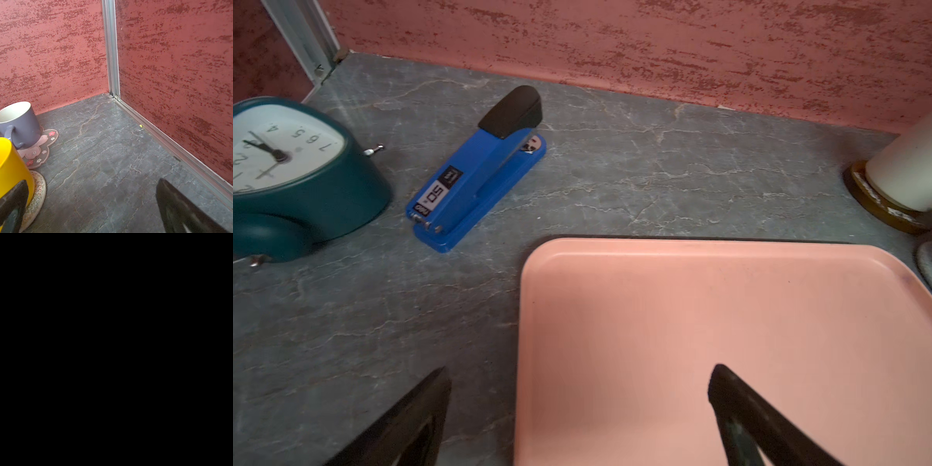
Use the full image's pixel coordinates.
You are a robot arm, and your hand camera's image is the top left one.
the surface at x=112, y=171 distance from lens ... 25.1 centimetres.
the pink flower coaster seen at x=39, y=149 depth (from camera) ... 29.2 centimetres.
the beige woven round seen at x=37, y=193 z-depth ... 20.8 centimetres.
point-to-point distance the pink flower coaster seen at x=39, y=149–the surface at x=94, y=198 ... 17.9 centimetres.
